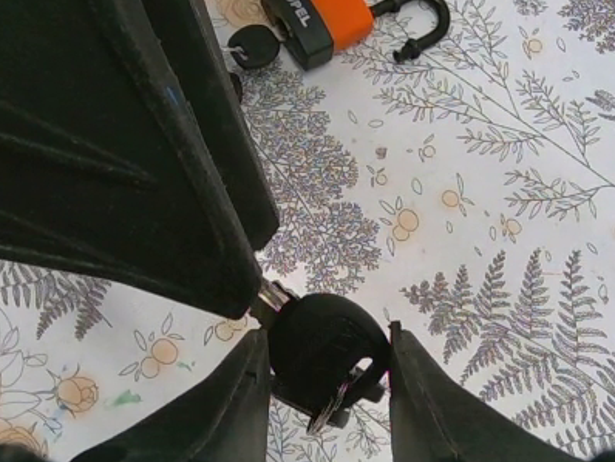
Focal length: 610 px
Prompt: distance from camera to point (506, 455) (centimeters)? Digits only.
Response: 7.3

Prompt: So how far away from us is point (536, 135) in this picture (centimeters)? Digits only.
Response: 30.7

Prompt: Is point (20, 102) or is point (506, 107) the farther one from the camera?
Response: point (506, 107)

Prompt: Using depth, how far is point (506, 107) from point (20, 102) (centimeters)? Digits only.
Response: 25.7

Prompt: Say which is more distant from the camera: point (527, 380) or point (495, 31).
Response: point (495, 31)

